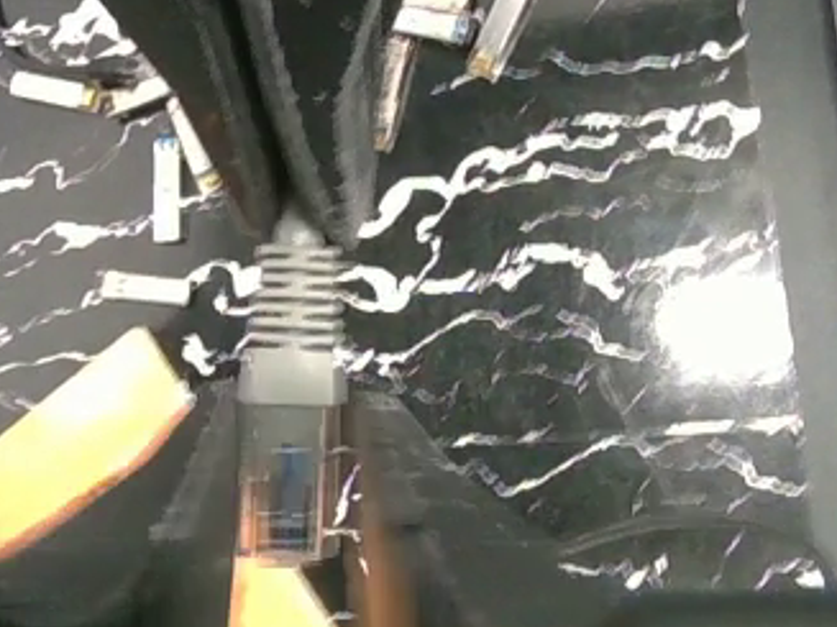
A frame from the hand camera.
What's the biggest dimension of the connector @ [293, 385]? approximately 4.9 centimetres
